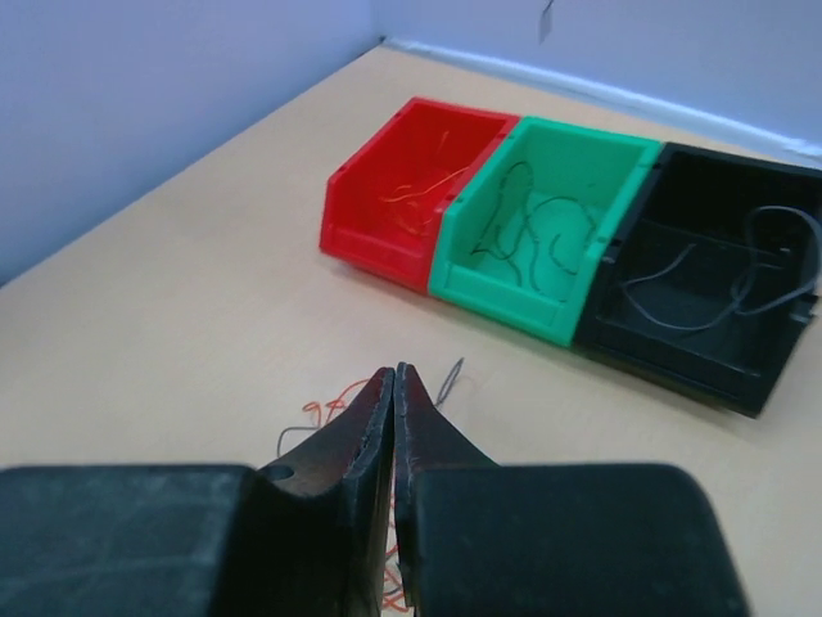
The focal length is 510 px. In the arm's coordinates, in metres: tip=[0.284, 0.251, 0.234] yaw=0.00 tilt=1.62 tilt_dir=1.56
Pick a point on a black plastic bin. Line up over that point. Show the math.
Black plastic bin: pixel (686, 221)
Going straight down, the gripper lands at: (469, 578)
Offset right in the image ≈ 0.205 m
Offset up in the image ≈ 0.254 m
Image right, in the arm's axes = (cos(yaw), sin(yaw)) = (cos(0.00), sin(0.00)) = (1.000, 0.000)
Image up, in the arm's axes = (-sin(yaw), cos(yaw)) = (0.000, 1.000)
Move = offset right × image right + offset up × image up = 0.205 × (1.000, 0.000) + 0.254 × (0.000, 1.000) = (0.205, 0.254) m
Target = tip + move = (0.284, 0.251) + (0.205, 0.254) = (0.489, 0.505) m
Length of the move = √(0.205² + 0.254²) = 0.326 m
Lined up already (within 0.02 m)? 0.326 ≥ 0.02, so no
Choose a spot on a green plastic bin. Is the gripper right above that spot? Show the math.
Green plastic bin: pixel (527, 232)
Going straight down, the gripper lands at: (469, 578)
Offset right in the image ≈ 0.077 m
Offset up in the image ≈ 0.282 m
Image right, in the arm's axes = (cos(yaw), sin(yaw)) = (cos(0.00), sin(0.00)) = (1.000, 0.000)
Image up, in the arm's axes = (-sin(yaw), cos(yaw)) = (0.000, 1.000)
Move = offset right × image right + offset up × image up = 0.077 × (1.000, 0.000) + 0.282 × (0.000, 1.000) = (0.077, 0.282) m
Target = tip + move = (0.284, 0.251) + (0.077, 0.282) = (0.361, 0.533) m
Length of the move = √(0.077² + 0.282²) = 0.292 m
Lined up (within 0.02 m)? 0.292 ≥ 0.02, so no
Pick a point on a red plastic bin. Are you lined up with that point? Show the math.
Red plastic bin: pixel (389, 196)
Going straight down, the gripper lands at: (469, 578)
Offset right in the image ≈ -0.049 m
Offset up in the image ≈ 0.342 m
Image right, in the arm's axes = (cos(yaw), sin(yaw)) = (cos(0.00), sin(0.00)) = (1.000, 0.000)
Image up, in the arm's axes = (-sin(yaw), cos(yaw)) = (0.000, 1.000)
Move = offset right × image right + offset up × image up = -0.049 × (1.000, 0.000) + 0.342 × (0.000, 1.000) = (-0.049, 0.342) m
Target = tip + move = (0.284, 0.251) + (-0.049, 0.342) = (0.235, 0.593) m
Length of the move = √((-0.049)² + 0.342²) = 0.345 m
Lined up (within 0.02 m)? 0.345 ≥ 0.02, so no
